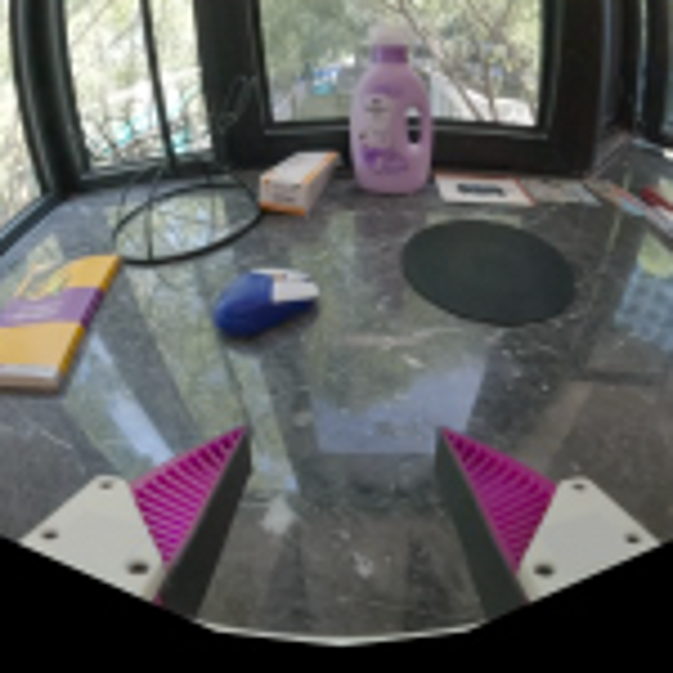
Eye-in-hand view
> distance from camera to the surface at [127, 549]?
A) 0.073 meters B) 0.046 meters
A
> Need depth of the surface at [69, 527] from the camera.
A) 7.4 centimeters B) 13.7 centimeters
A
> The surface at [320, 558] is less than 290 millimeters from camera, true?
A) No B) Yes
B
